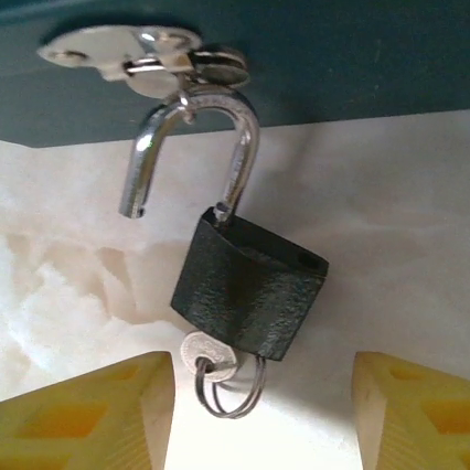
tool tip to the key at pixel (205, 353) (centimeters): 3.1
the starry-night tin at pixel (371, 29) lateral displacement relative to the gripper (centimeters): 1.5 to the right
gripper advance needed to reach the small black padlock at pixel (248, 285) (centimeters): 1.1
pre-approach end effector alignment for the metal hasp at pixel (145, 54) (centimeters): 1.7 to the left; 6.5 up
